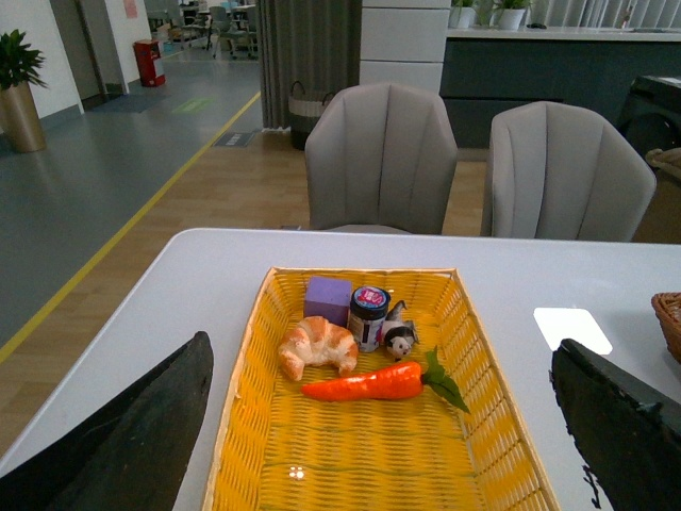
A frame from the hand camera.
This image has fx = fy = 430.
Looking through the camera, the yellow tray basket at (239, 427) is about 40.0 cm away.
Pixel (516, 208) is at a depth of 107.1 cm.
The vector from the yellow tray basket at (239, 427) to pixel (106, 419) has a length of 35.9 cm.
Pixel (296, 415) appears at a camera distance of 46.5 cm.
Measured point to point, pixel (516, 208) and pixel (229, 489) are 95.7 cm apart.
